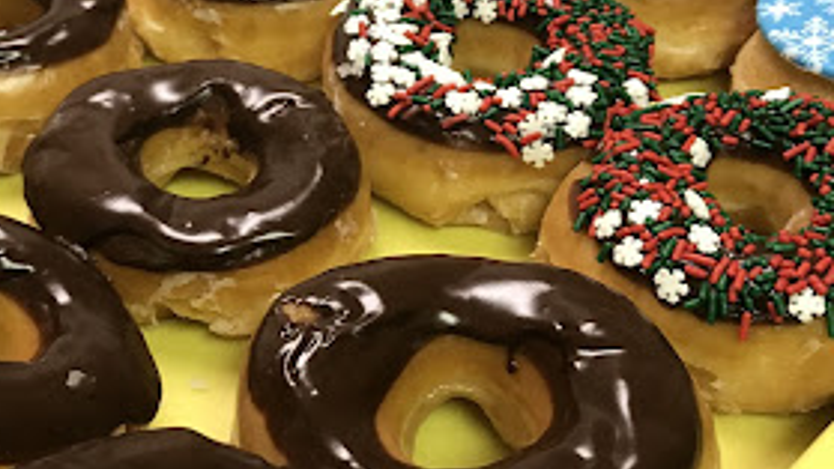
the glazed donut at (551, 419) depth: 41.7 cm.
camera depth of the spot at pixel (623, 348): 41.6 cm.
line length the red and green sprinkled donut at (476, 112) to the glazed donut at (551, 419): 10.4 cm.
more remote of the spot at pixel (210, 97) and the spot at pixel (61, 386): The spot at pixel (210, 97).
d(the spot at pixel (210, 97), the spot at pixel (61, 386)): 11.3 cm.
the red and green sprinkled donut at (476, 112) observed depth: 49.9 cm.
estimated depth of the spot at pixel (680, 222): 45.6 cm.
estimated 3D distance, the spot at pixel (623, 348) to the spot at pixel (680, 222): 5.0 cm.
